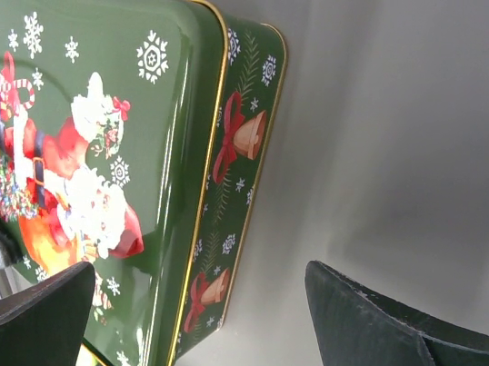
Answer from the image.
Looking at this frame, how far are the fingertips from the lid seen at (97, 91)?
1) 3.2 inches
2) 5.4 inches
1)
